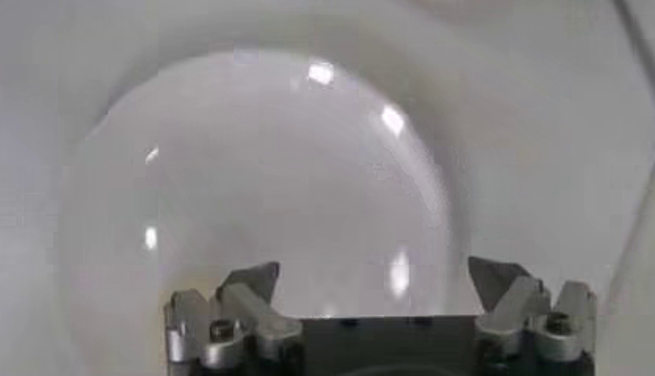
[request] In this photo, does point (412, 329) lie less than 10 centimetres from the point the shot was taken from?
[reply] No.
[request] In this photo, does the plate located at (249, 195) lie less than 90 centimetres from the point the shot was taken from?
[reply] Yes.
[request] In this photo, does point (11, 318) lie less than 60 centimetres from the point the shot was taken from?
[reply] Yes.
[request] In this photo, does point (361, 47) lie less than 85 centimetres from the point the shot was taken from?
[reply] Yes.
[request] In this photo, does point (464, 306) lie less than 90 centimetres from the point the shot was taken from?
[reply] Yes.
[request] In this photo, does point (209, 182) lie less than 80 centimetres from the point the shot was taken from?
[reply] Yes.
